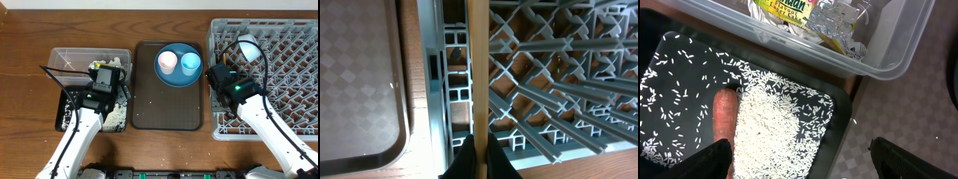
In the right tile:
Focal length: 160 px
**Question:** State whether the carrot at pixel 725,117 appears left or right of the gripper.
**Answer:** left

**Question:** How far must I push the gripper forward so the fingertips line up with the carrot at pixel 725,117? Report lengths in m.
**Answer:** Approx. 0.082m.

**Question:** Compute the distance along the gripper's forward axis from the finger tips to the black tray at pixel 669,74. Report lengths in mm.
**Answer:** 126mm more.

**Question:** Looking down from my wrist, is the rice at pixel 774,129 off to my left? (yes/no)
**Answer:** Yes

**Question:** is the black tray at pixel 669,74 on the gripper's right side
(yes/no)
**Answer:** No

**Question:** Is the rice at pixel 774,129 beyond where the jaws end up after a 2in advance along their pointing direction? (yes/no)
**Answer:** Yes

